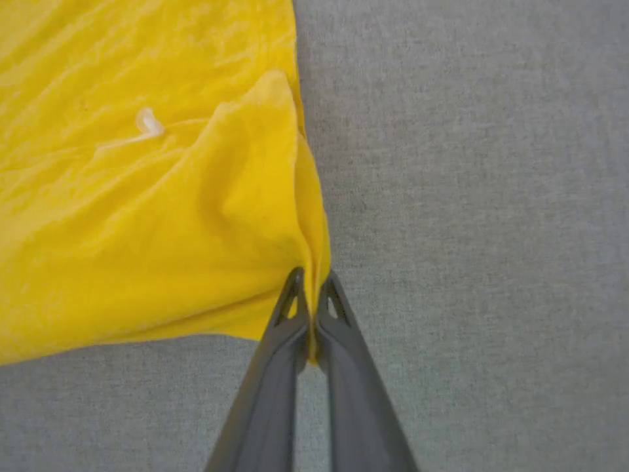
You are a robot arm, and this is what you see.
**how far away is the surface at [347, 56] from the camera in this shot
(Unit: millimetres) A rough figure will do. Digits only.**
149

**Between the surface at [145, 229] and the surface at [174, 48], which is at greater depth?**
surface at [174, 48]

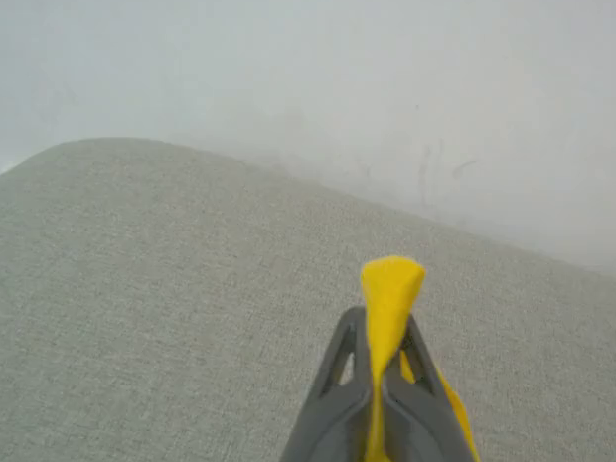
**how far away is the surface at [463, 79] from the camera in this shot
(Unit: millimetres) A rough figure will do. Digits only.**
434

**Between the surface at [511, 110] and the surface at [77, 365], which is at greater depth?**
surface at [511, 110]

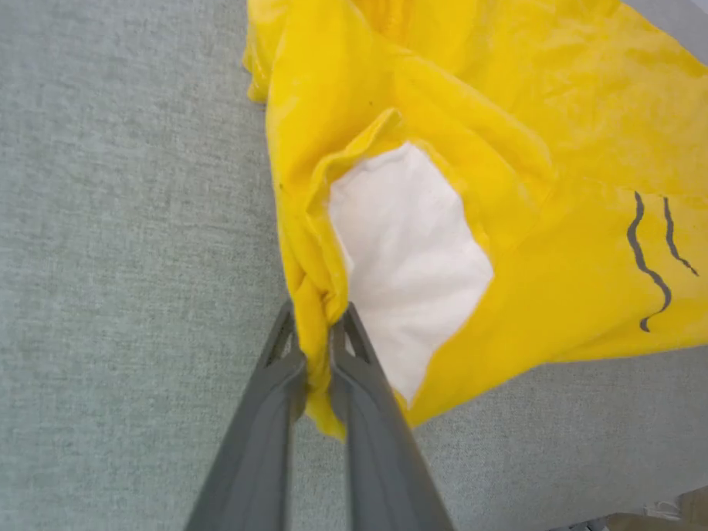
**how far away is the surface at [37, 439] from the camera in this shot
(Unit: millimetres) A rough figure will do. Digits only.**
101

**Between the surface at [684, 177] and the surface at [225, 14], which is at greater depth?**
surface at [684, 177]

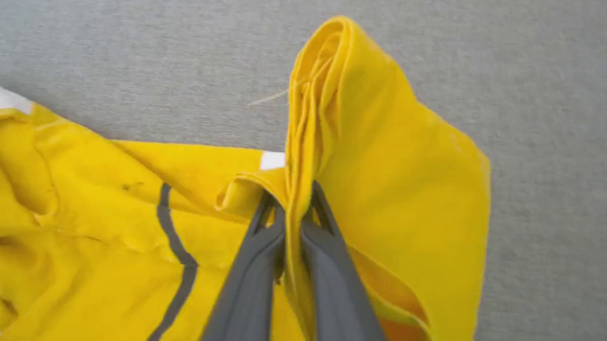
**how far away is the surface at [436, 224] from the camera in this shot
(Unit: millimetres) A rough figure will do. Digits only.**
141

